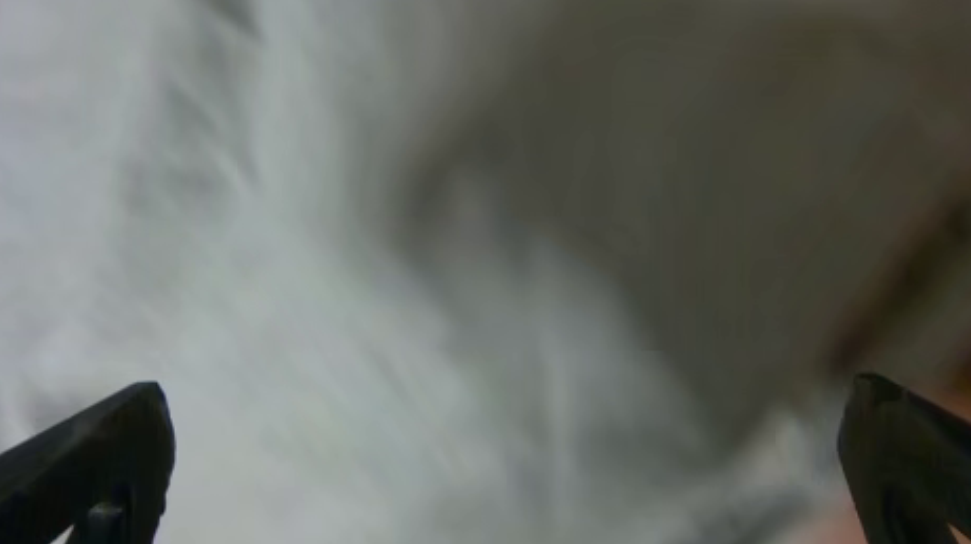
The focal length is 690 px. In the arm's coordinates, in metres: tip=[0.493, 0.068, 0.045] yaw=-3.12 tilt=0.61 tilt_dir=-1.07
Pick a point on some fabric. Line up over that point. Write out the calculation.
Fabric: pixel (438, 131)
Spot straight below the gripper: (575, 377)
Gap right in the image ≈ -0.031 m
Gap up in the image ≈ 0.054 m
Image right, in the arm's axes = (cos(yaw), sin(yaw)) = (cos(-3.12), sin(-3.12)) = (-1.000, -0.022)
Image up, in the arm's axes = (-sin(yaw), cos(yaw)) = (0.022, -1.000)
Move = gap right * image right + gap up * image up = -0.031 * (-1.000, -0.022) + 0.054 * (0.022, -1.000) = (0.032, -0.053) m
Goal = tip + move = (0.493, 0.068) + (0.032, -0.053) = (0.525, 0.015) m
Distance to move = sqrt(0.032^2 + (-0.053)^2) = 0.062 m
Lined up before the move (within 0.02 m)? 0.062 >= 0.02, so no
